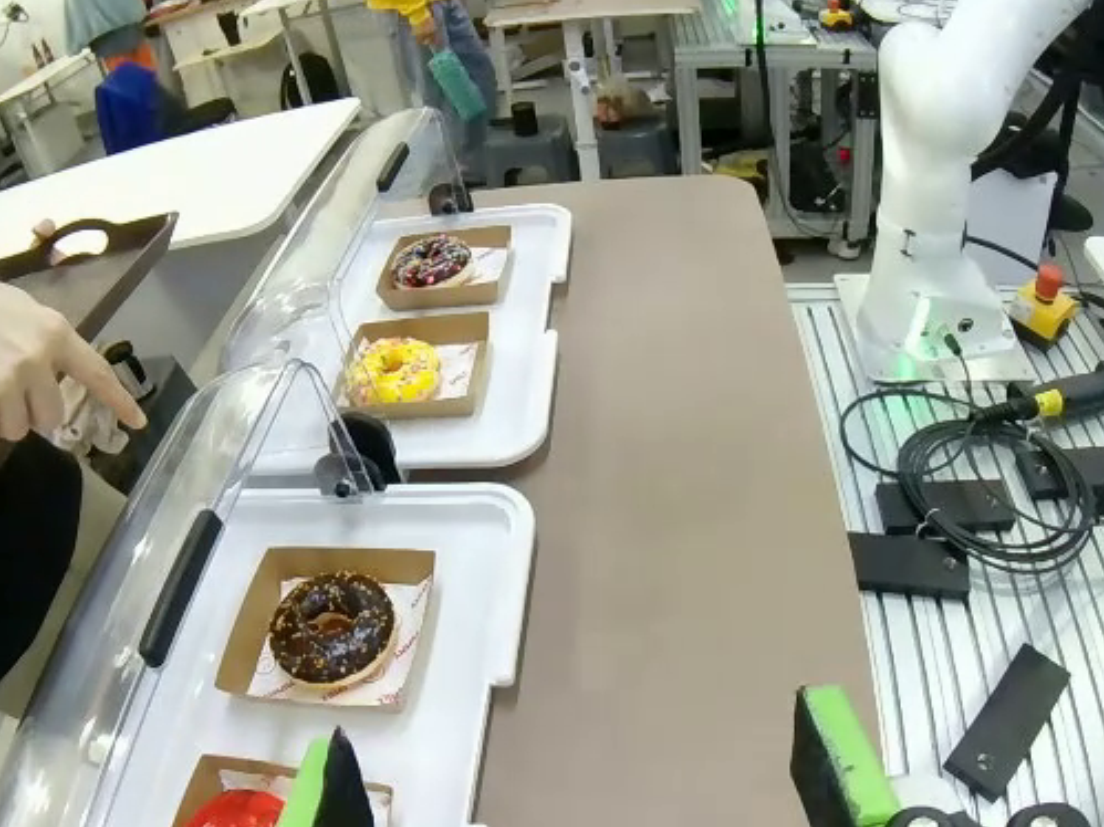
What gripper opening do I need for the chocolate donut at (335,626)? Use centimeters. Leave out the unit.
9.2
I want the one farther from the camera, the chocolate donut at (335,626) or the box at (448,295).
box
